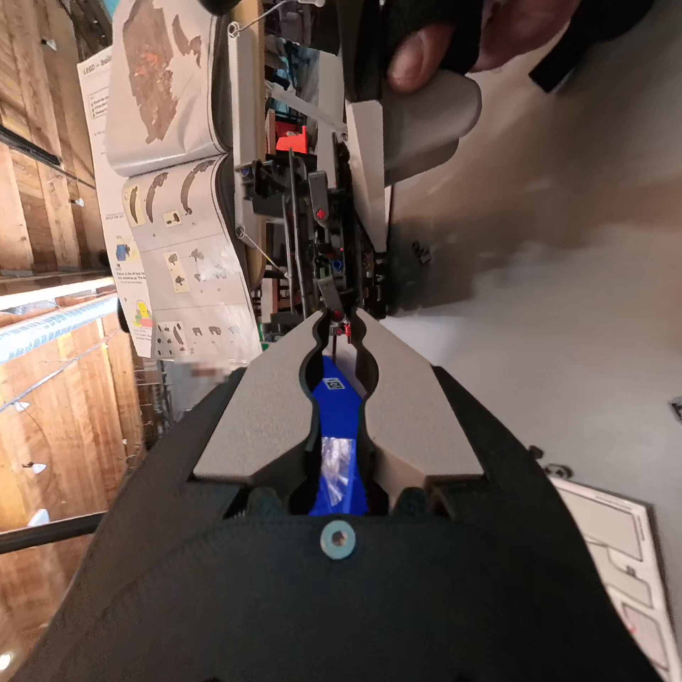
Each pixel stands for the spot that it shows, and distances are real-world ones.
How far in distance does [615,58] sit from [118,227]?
56.5 cm

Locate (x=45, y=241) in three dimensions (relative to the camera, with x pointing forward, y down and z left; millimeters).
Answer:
(4200, -1462, 4340)

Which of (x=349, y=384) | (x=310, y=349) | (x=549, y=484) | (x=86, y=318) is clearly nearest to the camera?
(x=549, y=484)

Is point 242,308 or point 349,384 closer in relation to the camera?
point 242,308

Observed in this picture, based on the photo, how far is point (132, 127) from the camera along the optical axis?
35.3 cm

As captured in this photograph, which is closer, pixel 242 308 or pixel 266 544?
pixel 266 544

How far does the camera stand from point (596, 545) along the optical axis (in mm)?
165

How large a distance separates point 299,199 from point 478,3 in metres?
0.102

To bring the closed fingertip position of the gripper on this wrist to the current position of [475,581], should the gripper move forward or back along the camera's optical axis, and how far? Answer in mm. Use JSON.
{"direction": "back", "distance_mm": 107}

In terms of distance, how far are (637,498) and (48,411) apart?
18.344ft

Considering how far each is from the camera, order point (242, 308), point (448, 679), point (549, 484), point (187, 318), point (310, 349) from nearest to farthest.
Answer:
point (448, 679) → point (549, 484) → point (310, 349) → point (242, 308) → point (187, 318)

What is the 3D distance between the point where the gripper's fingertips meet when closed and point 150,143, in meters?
0.369

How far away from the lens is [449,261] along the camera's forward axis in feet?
0.876

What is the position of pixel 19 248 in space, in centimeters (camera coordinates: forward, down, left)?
(341.3, -110.8, 383.7)

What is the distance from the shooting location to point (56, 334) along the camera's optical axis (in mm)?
3020

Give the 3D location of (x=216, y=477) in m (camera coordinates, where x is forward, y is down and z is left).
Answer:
(0.063, 0.030, 0.027)

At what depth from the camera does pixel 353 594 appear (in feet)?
0.141

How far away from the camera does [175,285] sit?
404mm

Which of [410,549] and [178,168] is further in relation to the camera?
[178,168]

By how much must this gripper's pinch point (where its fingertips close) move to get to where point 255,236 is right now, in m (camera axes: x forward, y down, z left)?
(0.187, -0.109, 0.101)

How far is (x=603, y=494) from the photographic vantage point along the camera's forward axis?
0.525 ft

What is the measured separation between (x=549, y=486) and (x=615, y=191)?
0.567 feet

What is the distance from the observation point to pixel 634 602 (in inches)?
5.89

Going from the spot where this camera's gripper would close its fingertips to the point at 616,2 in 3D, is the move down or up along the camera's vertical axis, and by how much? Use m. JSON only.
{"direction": "up", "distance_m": 0.144}

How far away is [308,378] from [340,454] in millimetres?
432

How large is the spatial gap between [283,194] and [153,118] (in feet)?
1.045

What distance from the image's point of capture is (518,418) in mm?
208
